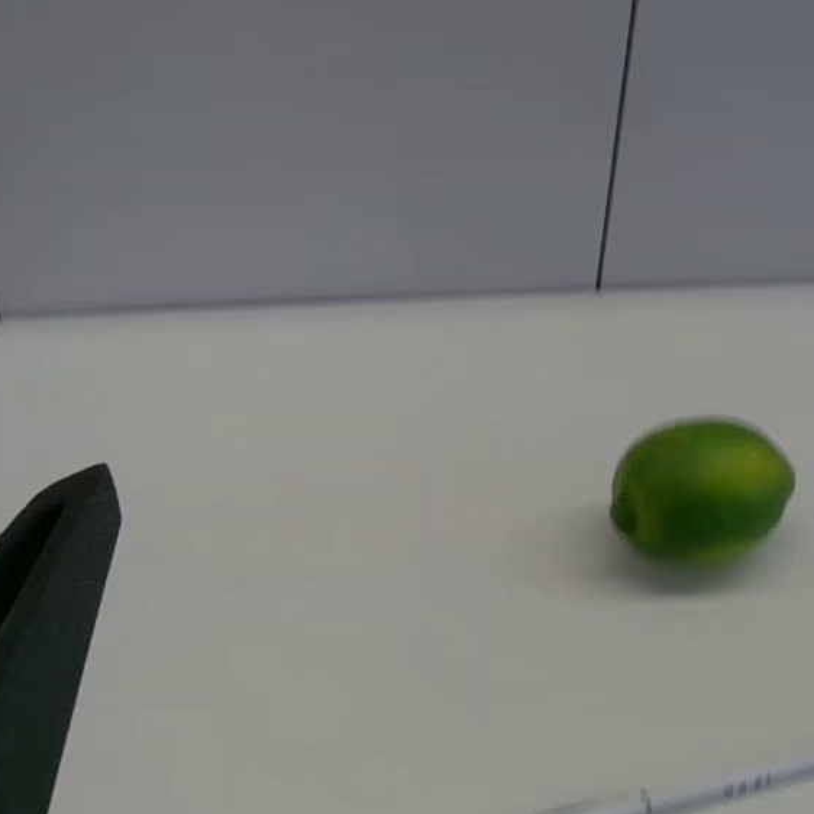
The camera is 33.3 centimeters above the table.
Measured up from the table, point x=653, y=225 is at 4.4 centimeters.
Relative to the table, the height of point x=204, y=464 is 0.0 centimeters.
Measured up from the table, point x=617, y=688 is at 0.0 centimeters.
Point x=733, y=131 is 10.2 centimeters above the table.
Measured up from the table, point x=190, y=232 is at 5.5 centimeters.
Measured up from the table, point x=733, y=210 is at 5.2 centimeters.
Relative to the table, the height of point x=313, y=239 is 4.5 centimeters.
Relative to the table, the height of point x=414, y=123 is 11.4 centimeters.
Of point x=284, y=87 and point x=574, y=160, point x=284, y=87 is higher.
